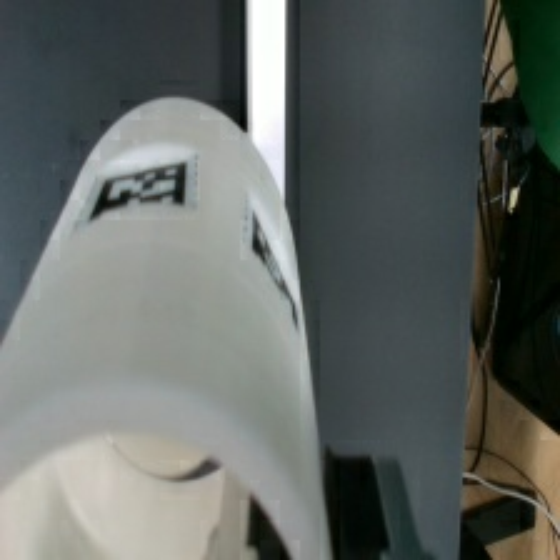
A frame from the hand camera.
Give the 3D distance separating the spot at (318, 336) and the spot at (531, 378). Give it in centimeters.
108.3 cm
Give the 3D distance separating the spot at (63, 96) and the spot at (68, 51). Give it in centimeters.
1.6 cm
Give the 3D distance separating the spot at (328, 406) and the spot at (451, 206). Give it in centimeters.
12.8 cm
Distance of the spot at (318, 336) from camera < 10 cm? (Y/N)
N
